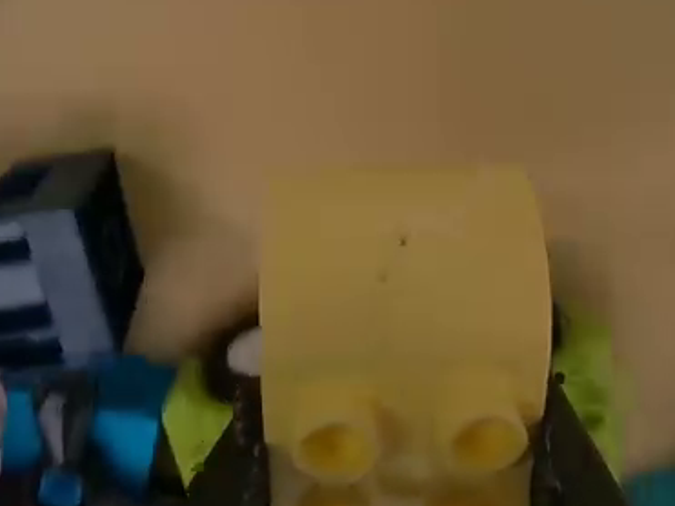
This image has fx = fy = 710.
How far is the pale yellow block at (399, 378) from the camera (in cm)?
7.7
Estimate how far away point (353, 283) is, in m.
0.078
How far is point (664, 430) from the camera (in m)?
0.173
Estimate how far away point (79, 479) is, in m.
0.145
